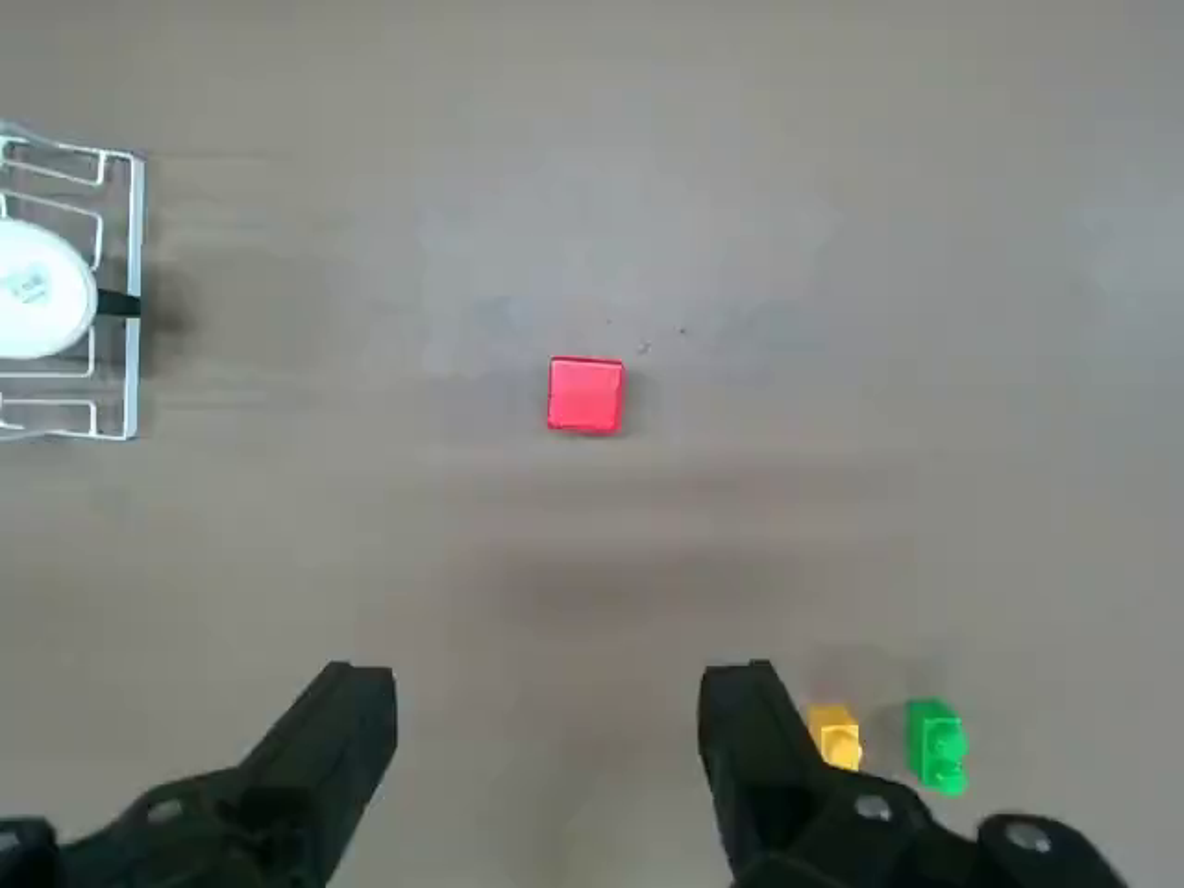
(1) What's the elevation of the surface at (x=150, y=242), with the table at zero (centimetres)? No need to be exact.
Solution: 0
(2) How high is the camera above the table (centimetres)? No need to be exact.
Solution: 59
